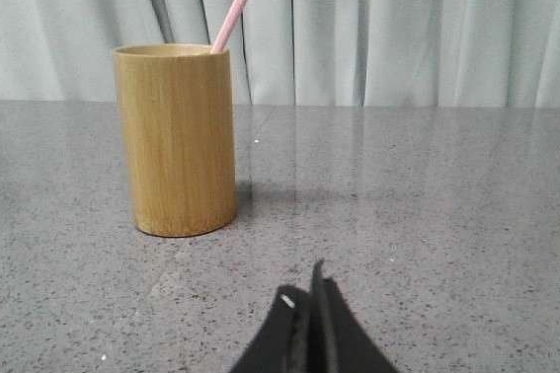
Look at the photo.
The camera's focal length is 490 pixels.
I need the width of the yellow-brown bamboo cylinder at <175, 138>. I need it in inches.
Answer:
Looks like 3.0 inches.
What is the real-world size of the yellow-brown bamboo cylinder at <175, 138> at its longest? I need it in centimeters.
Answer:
Roughly 15.0 centimeters at its longest.
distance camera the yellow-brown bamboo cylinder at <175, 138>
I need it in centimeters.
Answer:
I'd estimate 33.1 centimeters.
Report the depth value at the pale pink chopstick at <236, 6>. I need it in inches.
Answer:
It's roughly 13.0 inches from the lens.
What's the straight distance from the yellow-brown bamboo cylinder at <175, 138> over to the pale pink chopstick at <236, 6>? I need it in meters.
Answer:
I'd say 0.098 meters.
